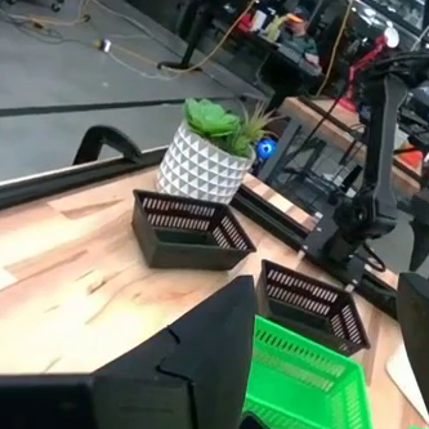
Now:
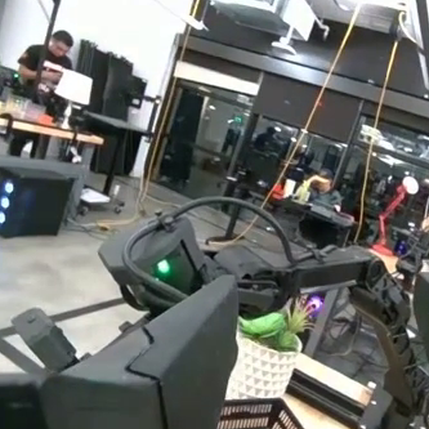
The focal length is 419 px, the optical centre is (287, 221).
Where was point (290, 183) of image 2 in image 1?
[260, 15]
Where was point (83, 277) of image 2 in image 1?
[11, 75]
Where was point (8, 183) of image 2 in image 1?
out of view
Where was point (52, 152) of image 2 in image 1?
out of view
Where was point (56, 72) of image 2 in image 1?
out of view
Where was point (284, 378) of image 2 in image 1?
[232, 185]
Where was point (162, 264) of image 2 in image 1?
out of view
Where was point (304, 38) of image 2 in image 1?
out of view
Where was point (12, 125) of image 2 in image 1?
out of view
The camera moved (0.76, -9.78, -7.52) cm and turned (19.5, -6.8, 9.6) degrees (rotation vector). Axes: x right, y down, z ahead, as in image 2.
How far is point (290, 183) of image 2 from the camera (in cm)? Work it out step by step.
Same point in image 1: (260, 15)
Lens distortion: small
Without the rotation = (260, 15) rotated by (-19.5, 6.8, -9.6) degrees = (291, 174)
Shift in y = 174 - 183 = -9 px, too small to triangulate
Depth ~ 449.8 cm
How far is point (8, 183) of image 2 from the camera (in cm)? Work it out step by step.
Same point in image 1: out of view, so can't triangulate
Depth ~ 313.4 cm
